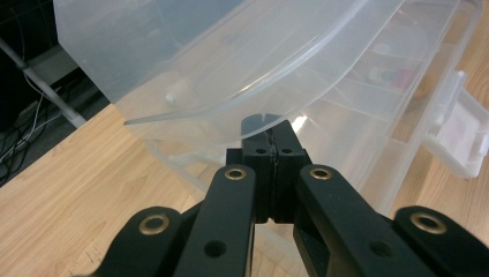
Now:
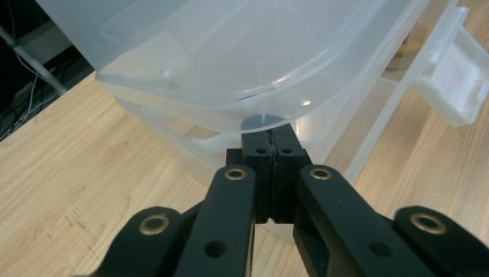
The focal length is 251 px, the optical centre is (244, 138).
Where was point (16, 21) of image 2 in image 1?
[27, 44]
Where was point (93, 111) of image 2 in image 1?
[111, 144]
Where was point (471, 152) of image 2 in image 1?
[475, 196]
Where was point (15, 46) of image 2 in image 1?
[25, 68]
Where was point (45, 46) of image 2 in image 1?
[53, 68]
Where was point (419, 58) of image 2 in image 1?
[426, 119]
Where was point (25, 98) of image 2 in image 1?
[30, 117]
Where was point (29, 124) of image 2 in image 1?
[48, 155]
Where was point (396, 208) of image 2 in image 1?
hidden
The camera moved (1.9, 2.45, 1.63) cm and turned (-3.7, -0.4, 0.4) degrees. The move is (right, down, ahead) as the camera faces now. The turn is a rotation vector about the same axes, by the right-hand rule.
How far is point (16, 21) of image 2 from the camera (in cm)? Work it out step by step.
In image 1: (27, 44)
Lens distortion: small
Corrected for the turn = (27, 44) rotated by (3.7, 0.4, -0.4) degrees = (24, 27)
Parallax in x = 24 - 16 = 8 px, too small to triangulate
Estimated depth: about 135.5 cm
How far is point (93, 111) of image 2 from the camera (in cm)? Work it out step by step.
In image 1: (111, 144)
Lens distortion: small
Corrected for the turn = (111, 144) rotated by (3.7, 0.4, -0.4) degrees = (113, 129)
Parallax in x = 113 - 93 = 20 px
Pixels from centre = 113 - 244 = -131 px
Depth = (focal length * move right - pixels from centre * move ahead) / parallax = (251 * 1.9 - (-131) * 1.63) / 20 = (476.9 - (-213.53)) / 20 = 690.43 / 20 = 34.5 cm
